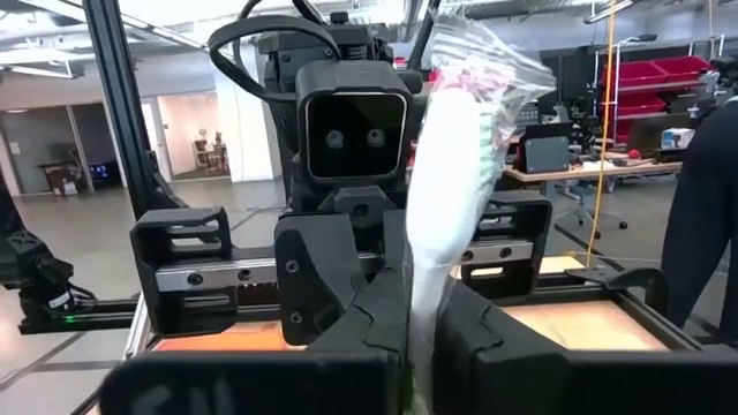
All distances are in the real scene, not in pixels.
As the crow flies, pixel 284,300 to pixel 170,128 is 5.37 metres.
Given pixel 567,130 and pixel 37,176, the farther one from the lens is pixel 37,176.
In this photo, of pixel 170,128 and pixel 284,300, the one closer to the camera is pixel 284,300.
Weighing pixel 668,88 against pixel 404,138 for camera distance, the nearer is pixel 404,138.
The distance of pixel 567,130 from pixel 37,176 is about 5.73 metres.
